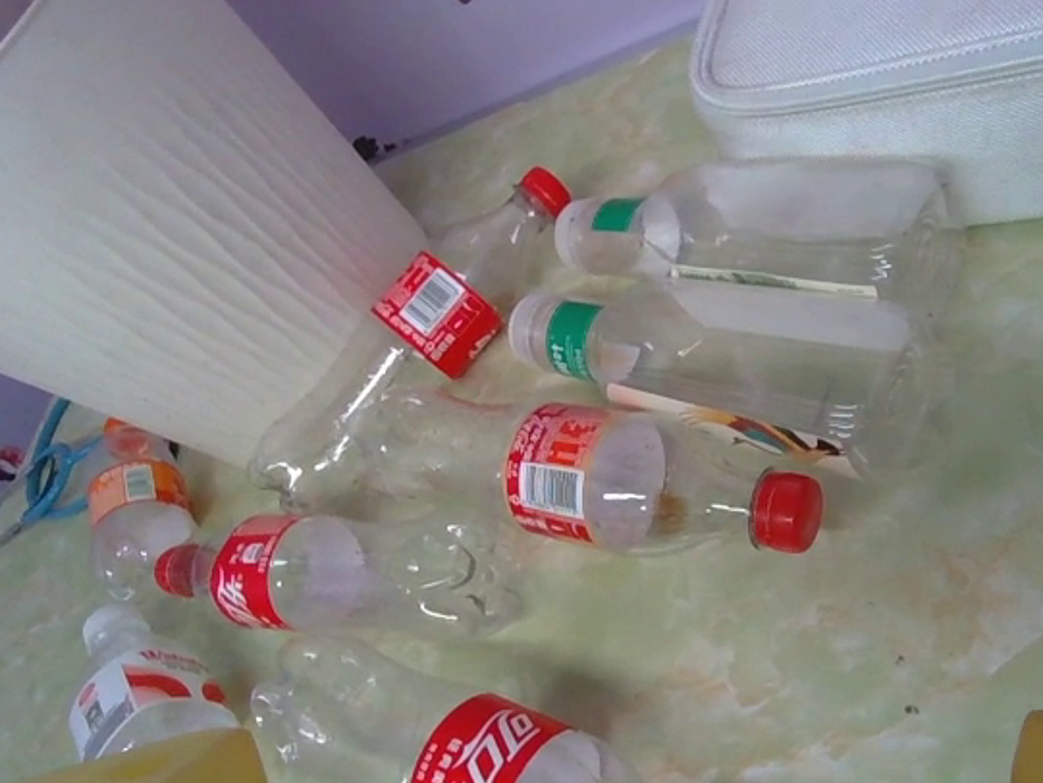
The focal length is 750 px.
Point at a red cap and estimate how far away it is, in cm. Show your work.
Pixel: (785, 502)
Edges: (787, 473), (787, 552)
Apparent size = 552 - 473 = 79 px
Actual size ≈ 2.9 cm
Distance from the camera = focal length · actual size / apparent size = 750 · 2.9 / 79 = 27.5 cm
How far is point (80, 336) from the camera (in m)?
0.363
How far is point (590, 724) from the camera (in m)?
0.323
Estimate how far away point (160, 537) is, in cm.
47.4
